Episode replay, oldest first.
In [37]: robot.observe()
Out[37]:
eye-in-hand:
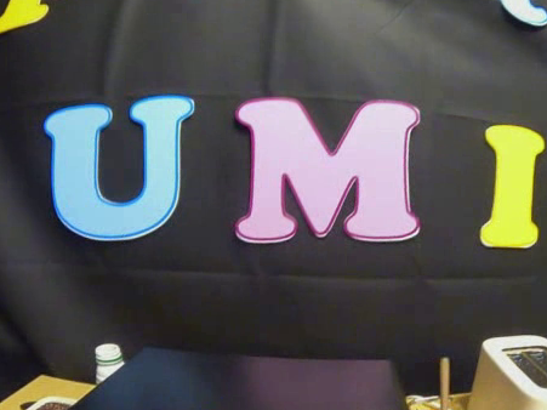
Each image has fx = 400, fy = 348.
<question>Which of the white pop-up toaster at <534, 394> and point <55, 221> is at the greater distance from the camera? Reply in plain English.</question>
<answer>Looking at the white pop-up toaster at <534, 394> and point <55, 221>, the one further back is point <55, 221>.</answer>
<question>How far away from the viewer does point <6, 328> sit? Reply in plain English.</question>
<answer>As far as I can tell, point <6, 328> is 79.4 cm from the camera.</answer>
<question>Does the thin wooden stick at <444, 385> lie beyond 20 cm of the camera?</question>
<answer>Yes</answer>
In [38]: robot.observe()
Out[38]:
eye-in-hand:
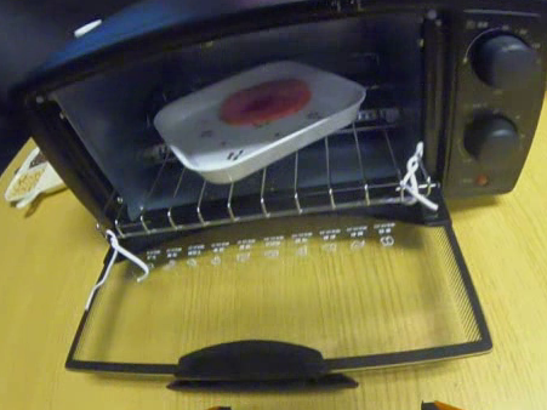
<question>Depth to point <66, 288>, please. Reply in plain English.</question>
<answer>The distance between the lens and point <66, 288> is 32.9 cm.</answer>
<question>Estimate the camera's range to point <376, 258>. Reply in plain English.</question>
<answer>From the lens, point <376, 258> is about 27.9 cm away.</answer>
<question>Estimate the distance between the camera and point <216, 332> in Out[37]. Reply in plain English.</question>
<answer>The z-distance from the camera to point <216, 332> in Out[37] is 78.9 cm.</answer>
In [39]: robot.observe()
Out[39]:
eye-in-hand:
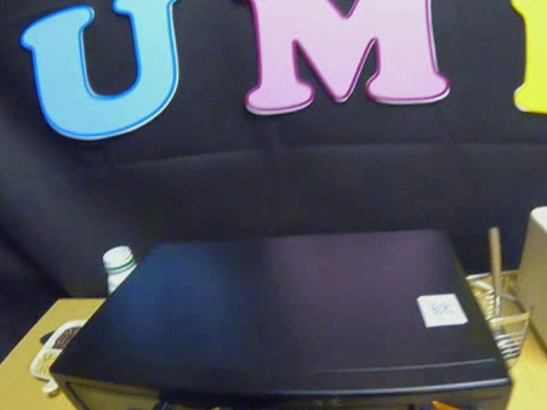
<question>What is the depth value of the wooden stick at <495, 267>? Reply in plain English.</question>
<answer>The camera sees the wooden stick at <495, 267> at a depth of 45.7 cm.</answer>
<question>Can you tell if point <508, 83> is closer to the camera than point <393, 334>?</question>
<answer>No</answer>
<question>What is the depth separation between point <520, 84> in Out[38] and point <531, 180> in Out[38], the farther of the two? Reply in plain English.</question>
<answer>Point <531, 180> in Out[38] sits deeper in the scene than point <520, 84> in Out[38], by 12.0 cm.</answer>
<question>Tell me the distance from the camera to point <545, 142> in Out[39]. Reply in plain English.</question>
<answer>The distance from the camera to point <545, 142> in Out[39] is 65.0 cm.</answer>
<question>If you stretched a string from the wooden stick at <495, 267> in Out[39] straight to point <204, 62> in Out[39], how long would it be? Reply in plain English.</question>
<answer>Between the wooden stick at <495, 267> in Out[39] and point <204, 62> in Out[39], the distance is 59.4 cm.</answer>
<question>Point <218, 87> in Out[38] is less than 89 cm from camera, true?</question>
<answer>Yes</answer>
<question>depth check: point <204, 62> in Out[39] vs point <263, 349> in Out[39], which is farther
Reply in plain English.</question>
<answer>When point <204, 62> in Out[39] and point <263, 349> in Out[39] are compared by camera distance, the farther is point <204, 62> in Out[39].</answer>
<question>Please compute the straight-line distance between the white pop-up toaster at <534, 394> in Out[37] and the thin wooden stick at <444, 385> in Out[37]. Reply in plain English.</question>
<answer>distance from the white pop-up toaster at <534, 394> in Out[37] to the thin wooden stick at <444, 385> in Out[37] is roughly 15.5 cm</answer>
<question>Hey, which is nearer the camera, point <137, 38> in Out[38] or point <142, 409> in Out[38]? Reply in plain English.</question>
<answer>Depth-wise, of point <137, 38> in Out[38] and point <142, 409> in Out[38], the nearer is point <137, 38> in Out[38].</answer>
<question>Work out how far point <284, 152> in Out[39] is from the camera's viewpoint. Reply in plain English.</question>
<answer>The image puts point <284, 152> in Out[39] at a depth of 69.5 cm.</answer>
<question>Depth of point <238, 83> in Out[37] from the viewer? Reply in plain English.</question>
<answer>The distance between the lens and point <238, 83> in Out[37] is 81.0 cm.</answer>
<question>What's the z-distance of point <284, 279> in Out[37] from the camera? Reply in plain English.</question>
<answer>The camera's distance to point <284, 279> in Out[37] comes out to 78.8 cm.</answer>
